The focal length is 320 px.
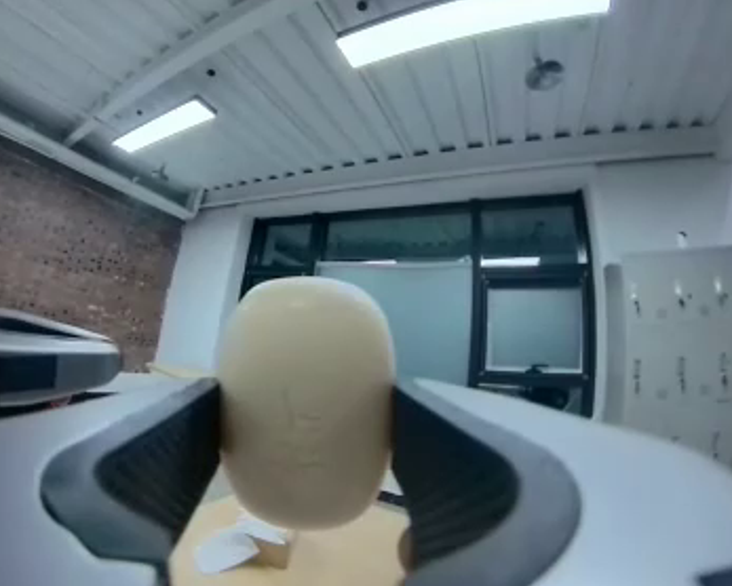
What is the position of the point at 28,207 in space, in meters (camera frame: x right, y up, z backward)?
(-3.300, 0.675, -1.999)

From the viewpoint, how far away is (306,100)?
6.485 ft

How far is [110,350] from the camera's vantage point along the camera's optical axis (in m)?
0.155

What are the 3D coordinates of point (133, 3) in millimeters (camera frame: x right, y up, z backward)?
(-1272, 1602, -1010)

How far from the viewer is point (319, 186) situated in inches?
118.49

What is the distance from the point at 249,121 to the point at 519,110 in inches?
83.14

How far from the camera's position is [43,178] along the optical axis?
2081 millimetres

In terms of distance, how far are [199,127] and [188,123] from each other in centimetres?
76.0

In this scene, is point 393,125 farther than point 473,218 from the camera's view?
No

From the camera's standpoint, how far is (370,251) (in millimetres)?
3220

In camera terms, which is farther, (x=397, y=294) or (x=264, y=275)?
(x=264, y=275)

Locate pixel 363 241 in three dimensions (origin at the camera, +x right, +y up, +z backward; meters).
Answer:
(-0.015, 0.527, -3.268)

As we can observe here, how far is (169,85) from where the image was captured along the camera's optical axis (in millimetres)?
1735

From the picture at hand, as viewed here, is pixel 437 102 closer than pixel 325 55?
No

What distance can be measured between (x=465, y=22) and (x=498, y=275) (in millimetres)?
2041

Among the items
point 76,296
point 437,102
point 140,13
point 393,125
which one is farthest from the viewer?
point 76,296

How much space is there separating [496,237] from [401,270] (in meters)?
0.908

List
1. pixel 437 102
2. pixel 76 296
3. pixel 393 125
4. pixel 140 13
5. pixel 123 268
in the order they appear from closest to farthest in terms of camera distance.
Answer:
pixel 140 13 → pixel 437 102 → pixel 393 125 → pixel 76 296 → pixel 123 268

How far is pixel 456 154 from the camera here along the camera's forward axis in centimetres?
254.5

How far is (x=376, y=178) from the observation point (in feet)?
9.166

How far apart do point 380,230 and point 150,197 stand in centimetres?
267.7

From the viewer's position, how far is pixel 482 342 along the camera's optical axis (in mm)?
2645

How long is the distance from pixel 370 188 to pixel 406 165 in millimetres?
395
